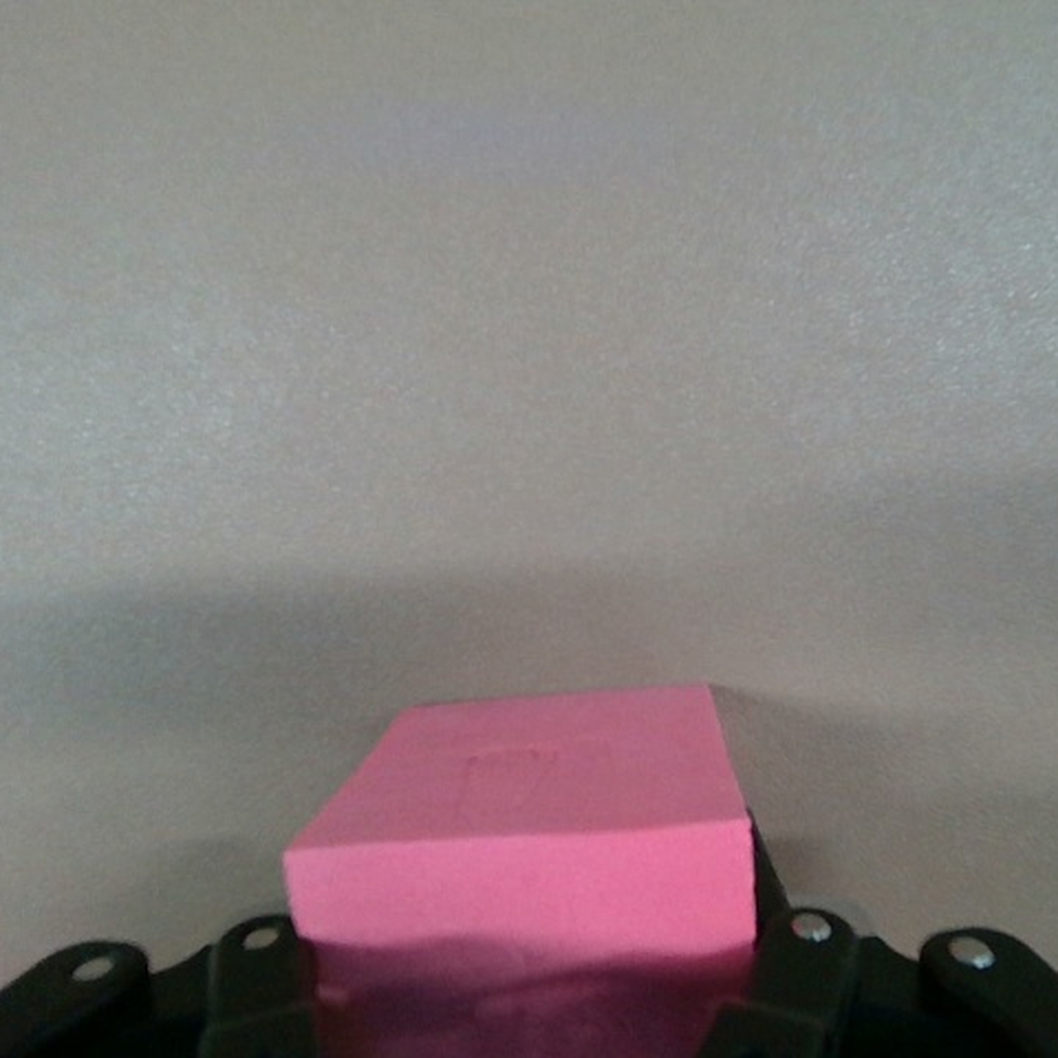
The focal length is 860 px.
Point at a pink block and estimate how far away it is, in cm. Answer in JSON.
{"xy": [525, 882], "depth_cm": 10.4}
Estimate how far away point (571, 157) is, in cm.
15.7
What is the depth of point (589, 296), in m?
0.16
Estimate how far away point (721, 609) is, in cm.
16.1
